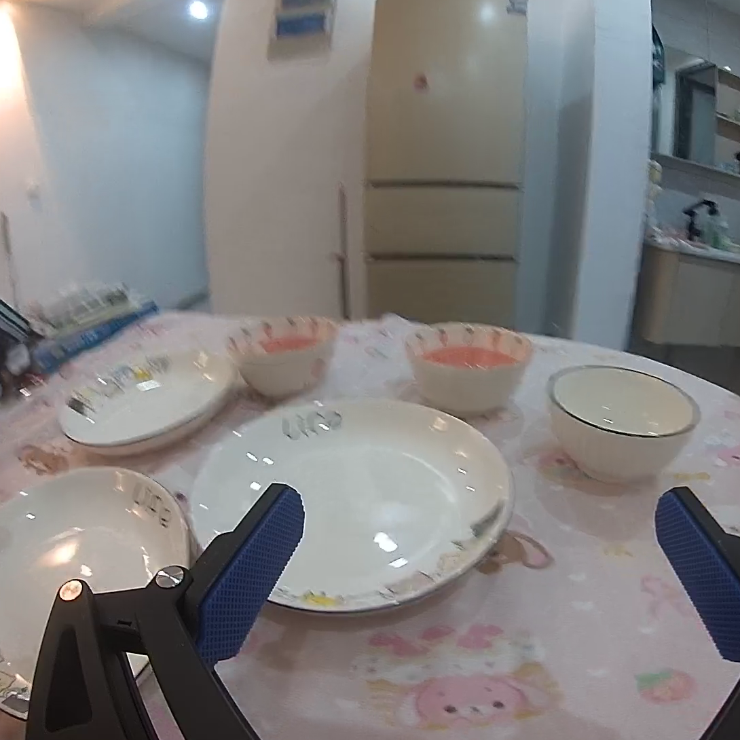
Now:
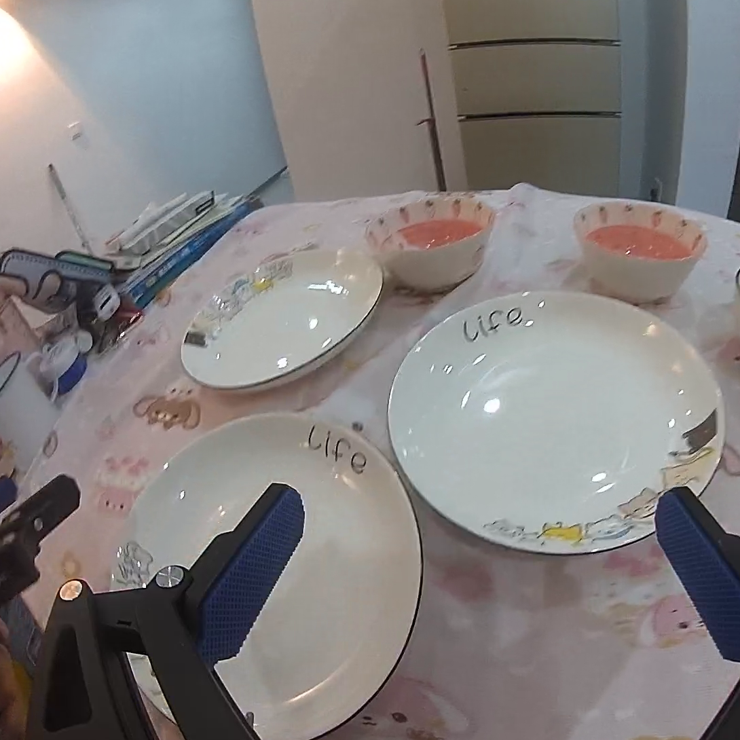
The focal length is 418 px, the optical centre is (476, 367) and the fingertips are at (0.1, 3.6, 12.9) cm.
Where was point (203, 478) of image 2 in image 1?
[47, 508]
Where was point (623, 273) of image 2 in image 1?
[448, 386]
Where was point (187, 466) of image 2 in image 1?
[36, 497]
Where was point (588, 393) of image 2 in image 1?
[384, 487]
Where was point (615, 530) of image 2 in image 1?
[377, 605]
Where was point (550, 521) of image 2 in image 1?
[314, 590]
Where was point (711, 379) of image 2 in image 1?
[505, 475]
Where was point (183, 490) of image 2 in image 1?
[31, 513]
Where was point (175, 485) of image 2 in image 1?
[24, 509]
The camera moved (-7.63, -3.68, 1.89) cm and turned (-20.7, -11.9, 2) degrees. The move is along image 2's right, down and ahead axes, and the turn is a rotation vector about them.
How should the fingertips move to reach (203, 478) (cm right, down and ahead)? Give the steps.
In image 1: (47, 508)
Lens distortion: too large to triangulate
Depth ≈ 22.4 cm
Right of the camera ≈ -17.9 cm
Down from the camera ≈ 7.3 cm
From the fingertips = (right, down, depth) − fingertips = (-17.9, 7.3, 22.4) − (0.1, 3.6, 12.9) = (-18.0, 3.7, 9.5) cm
Between the fingers? no
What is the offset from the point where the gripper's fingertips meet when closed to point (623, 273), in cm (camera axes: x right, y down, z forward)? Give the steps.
In image 1: (448, 386)
Lens distortion: too large to triangulate
Depth ≈ 31.3 cm
Right of the camera ≈ 11.7 cm
Down from the camera ≈ -7.4 cm
From the fingertips = (right, down, depth) − fingertips = (11.7, -7.4, 31.3) − (0.1, 3.6, 12.9) = (11.6, -11.0, 18.4) cm
Between the fingers? no
